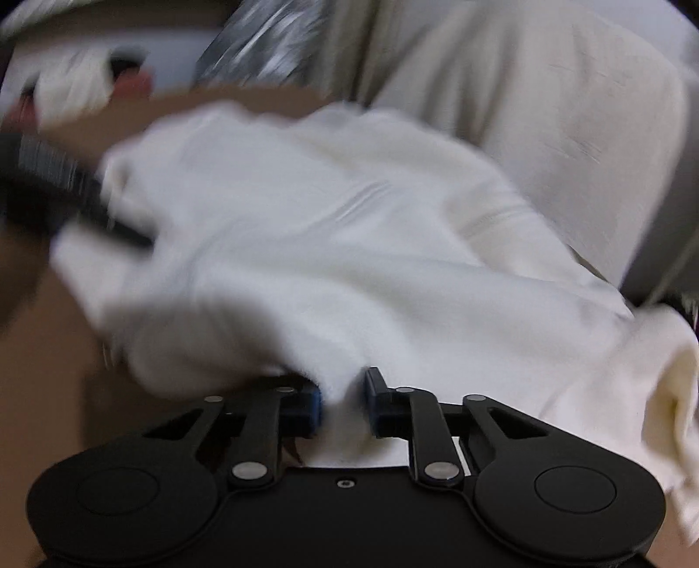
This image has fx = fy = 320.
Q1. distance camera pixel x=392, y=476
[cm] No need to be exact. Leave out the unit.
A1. 6

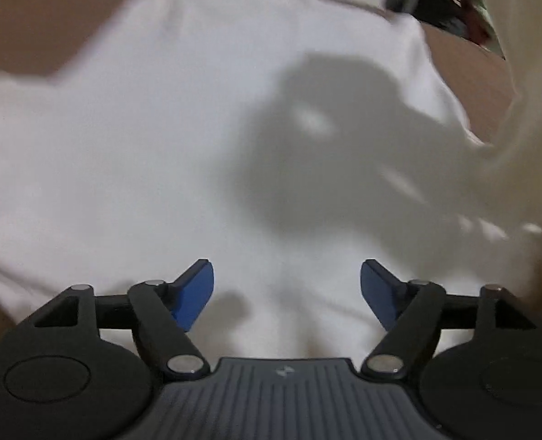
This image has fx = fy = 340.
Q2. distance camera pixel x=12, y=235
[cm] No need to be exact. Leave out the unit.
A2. 23

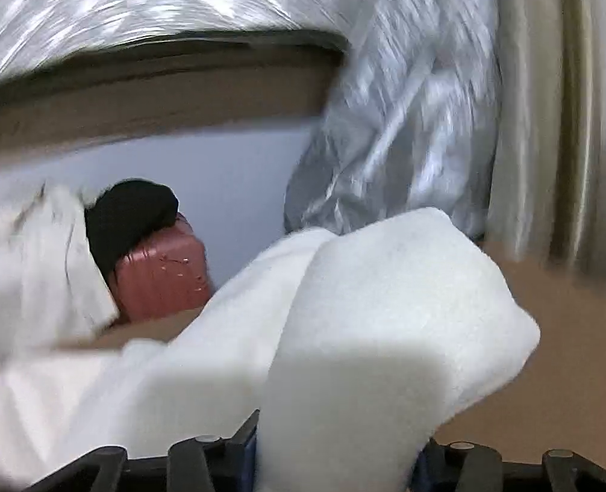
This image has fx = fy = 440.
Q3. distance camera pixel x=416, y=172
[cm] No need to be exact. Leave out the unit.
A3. 94

